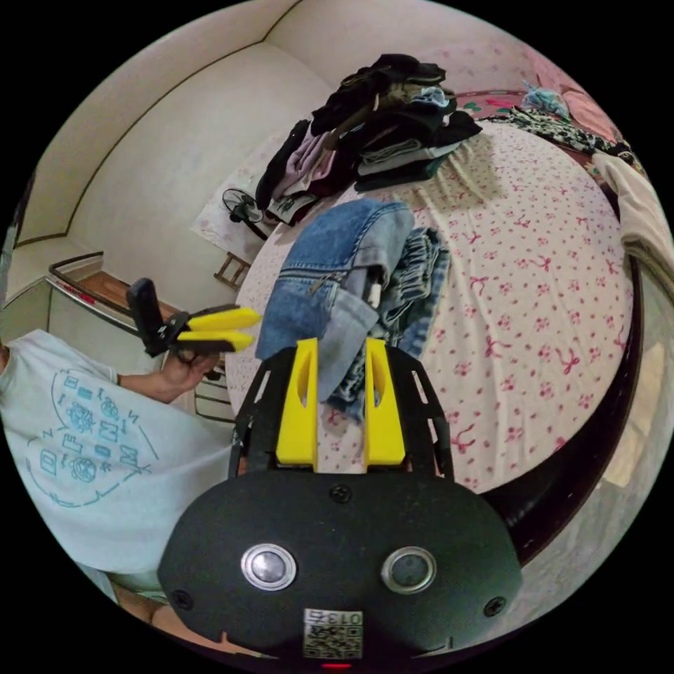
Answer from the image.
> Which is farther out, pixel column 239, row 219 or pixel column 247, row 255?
Pixel column 247, row 255 sits farther back.
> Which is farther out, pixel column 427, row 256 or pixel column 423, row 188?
Pixel column 423, row 188 sits farther back.
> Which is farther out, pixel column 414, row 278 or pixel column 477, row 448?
Pixel column 414, row 278 sits farther back.
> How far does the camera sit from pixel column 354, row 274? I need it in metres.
Estimated at 0.267 metres.
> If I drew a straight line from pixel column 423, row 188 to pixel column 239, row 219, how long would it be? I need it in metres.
I get 1.928 metres.
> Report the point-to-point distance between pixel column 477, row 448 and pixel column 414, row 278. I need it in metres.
About 0.238 metres, straight-line.
